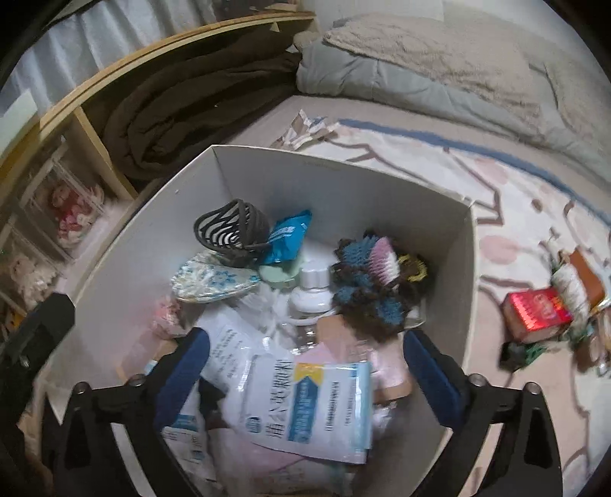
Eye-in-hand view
- Depth ordering question: the white-and-blue medicine sachet at pixel (309, 409) in front of the black-and-white hair clip at pixel (229, 229) relative to the camera?
- Yes
- Does the camera see the blue packet at pixel (286, 235) at a greater distance than the surface at (265, 338)?
- Yes
- distance camera the white bottle at pixel (311, 291)
(in millimeters) Reply in plain English.
- The depth is 203 mm.
- Range to the white box at pixel (344, 184) (millimeters)? Reply in plain English.
- It's about 194 mm away.
